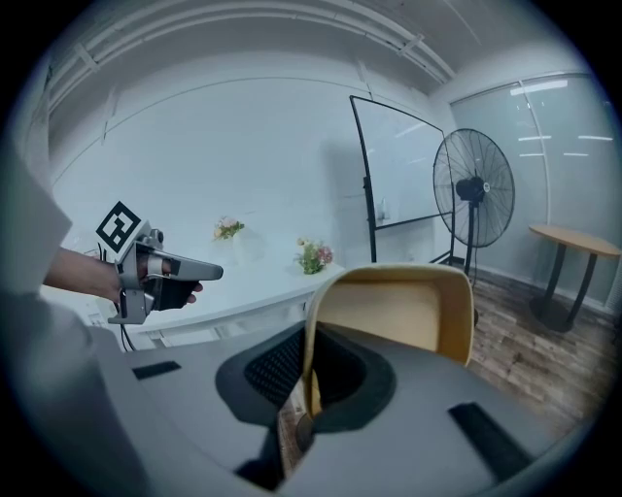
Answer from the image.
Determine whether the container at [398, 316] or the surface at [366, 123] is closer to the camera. It's the container at [398, 316].
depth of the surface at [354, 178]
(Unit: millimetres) Around 1092mm.
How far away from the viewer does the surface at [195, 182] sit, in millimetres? 751mm or so.
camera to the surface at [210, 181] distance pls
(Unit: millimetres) It's about 781mm away.
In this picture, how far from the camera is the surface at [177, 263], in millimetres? 152mm or so.
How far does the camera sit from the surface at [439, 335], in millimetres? Its depth is about 131mm.
